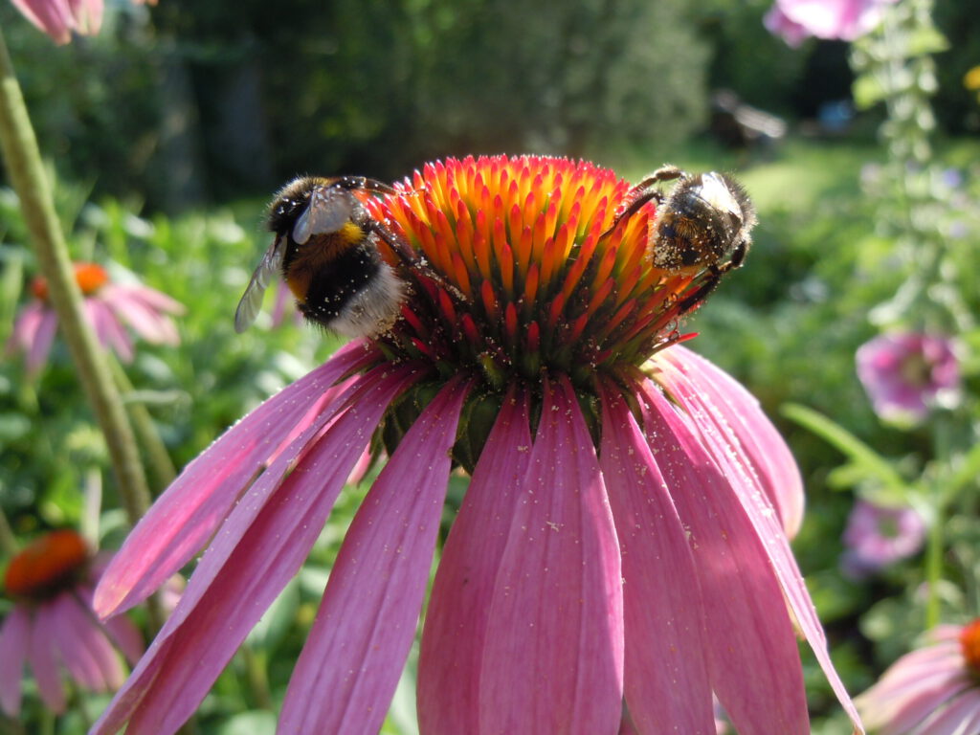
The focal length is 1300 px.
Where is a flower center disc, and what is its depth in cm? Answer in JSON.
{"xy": [524, 279], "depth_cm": 13.6}
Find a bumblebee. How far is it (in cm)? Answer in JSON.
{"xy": [329, 256], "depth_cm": 13.1}
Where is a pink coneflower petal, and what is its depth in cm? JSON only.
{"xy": [211, 489], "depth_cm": 12.9}
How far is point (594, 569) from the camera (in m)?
0.115
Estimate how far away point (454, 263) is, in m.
0.135
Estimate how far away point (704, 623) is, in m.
0.118
